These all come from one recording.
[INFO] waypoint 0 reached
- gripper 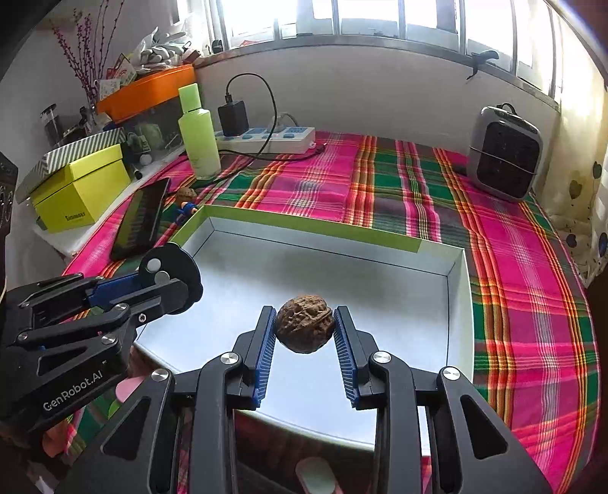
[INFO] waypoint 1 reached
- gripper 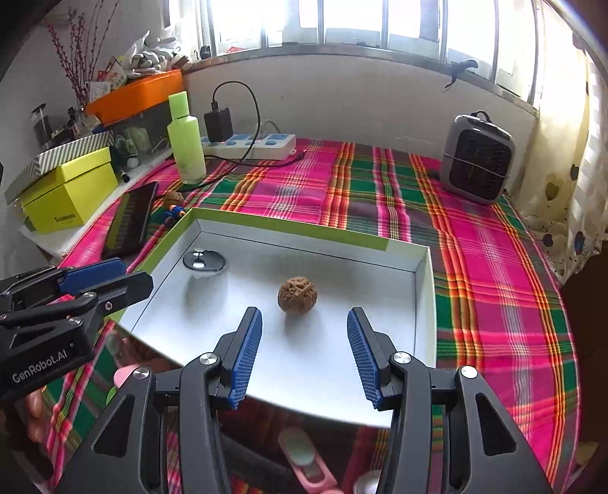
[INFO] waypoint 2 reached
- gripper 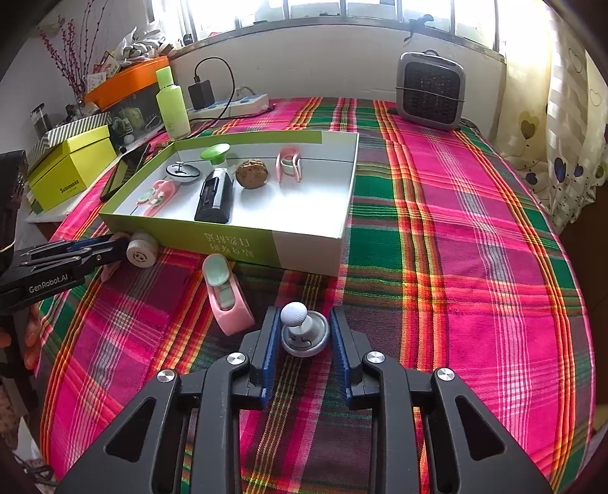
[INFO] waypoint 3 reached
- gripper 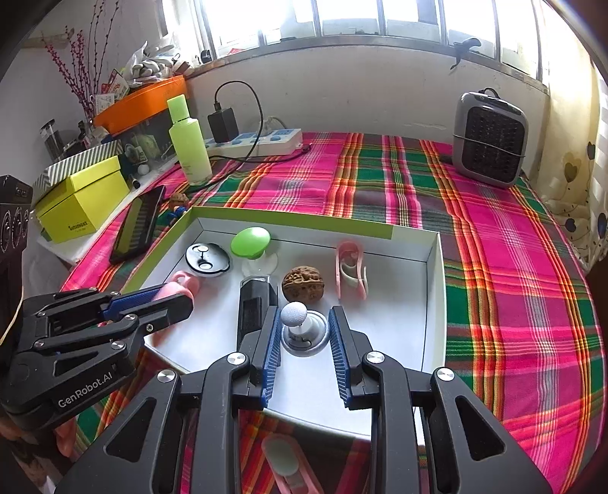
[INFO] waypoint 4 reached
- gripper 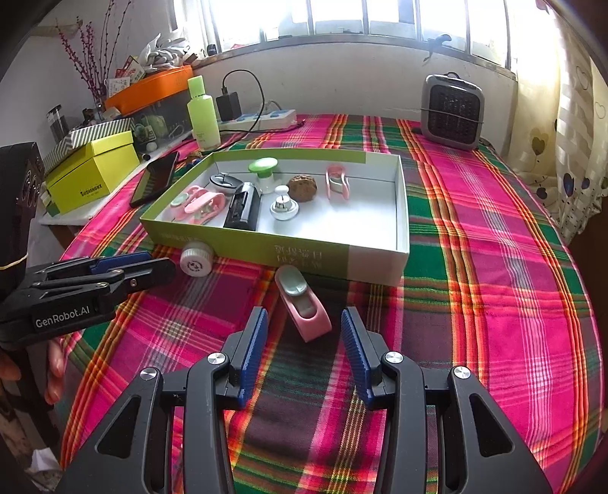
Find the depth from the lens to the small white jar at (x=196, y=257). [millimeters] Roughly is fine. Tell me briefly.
The depth is 166 millimetres.
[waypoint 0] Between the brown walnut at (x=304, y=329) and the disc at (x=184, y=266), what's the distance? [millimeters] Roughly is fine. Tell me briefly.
It's about 91 millimetres.
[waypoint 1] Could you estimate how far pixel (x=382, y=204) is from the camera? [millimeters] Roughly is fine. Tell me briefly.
It's about 286 millimetres away.
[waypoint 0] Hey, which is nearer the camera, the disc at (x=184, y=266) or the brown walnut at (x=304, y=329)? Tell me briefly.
Closer: the brown walnut
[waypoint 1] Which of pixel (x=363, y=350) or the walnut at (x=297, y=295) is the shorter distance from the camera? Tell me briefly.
I'd say pixel (x=363, y=350).
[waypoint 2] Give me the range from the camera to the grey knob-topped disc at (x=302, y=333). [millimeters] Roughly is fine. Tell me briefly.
About 104 millimetres from the camera.
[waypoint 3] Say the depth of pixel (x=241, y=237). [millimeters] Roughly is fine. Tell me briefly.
That's 187 millimetres.
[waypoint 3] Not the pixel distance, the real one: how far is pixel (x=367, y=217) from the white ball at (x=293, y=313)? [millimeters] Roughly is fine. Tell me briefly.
They're about 167 millimetres apart.
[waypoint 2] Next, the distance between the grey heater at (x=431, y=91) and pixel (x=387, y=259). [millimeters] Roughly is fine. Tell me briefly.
Estimated: 322 millimetres.
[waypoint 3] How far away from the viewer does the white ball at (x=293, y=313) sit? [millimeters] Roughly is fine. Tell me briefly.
Around 99 millimetres.
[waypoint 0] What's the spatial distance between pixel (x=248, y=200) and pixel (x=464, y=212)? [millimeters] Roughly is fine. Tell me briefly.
Roughly 270 millimetres in a straight line.
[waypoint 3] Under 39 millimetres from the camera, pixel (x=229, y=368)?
No.
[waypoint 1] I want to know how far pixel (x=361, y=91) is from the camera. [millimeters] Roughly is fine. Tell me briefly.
417 millimetres, roughly.
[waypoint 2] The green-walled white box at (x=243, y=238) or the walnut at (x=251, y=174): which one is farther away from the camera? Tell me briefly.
Looks like the walnut.
